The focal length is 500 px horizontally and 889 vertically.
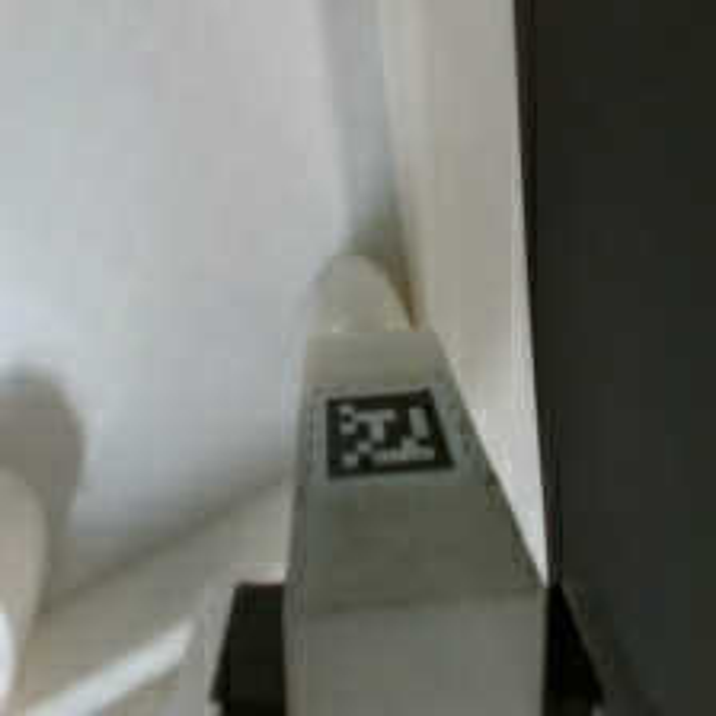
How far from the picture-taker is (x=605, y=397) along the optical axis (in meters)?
0.179

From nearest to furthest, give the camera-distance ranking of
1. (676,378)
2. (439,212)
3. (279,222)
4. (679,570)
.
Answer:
(439,212), (279,222), (676,378), (679,570)

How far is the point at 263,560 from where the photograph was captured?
0.157 meters

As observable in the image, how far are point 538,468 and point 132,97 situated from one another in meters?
0.126

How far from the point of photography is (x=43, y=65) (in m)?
0.128

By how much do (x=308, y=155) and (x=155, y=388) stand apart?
60 mm

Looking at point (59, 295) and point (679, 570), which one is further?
point (679, 570)

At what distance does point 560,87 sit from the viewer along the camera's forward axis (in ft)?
0.496

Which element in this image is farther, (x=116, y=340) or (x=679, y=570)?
(x=679, y=570)

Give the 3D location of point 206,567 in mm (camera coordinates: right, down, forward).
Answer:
(-50, 39, 162)

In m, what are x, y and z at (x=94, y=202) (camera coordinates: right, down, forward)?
(-0.073, -0.023, 0.137)

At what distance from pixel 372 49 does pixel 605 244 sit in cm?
8.5

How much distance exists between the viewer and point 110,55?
0.130 metres

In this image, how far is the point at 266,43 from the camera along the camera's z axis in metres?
0.135

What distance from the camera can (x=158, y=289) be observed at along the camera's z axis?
0.145 m

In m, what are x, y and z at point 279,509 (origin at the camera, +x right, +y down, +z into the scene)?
(-0.027, 0.029, 0.164)

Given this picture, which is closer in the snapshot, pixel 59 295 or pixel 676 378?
pixel 59 295

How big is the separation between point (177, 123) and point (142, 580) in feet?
0.273

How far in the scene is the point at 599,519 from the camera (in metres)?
0.190

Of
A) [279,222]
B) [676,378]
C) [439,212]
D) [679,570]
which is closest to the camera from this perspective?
[439,212]

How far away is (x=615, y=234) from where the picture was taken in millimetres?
165

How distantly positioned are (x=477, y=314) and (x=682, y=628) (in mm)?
146

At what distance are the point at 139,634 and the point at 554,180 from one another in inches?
5.91
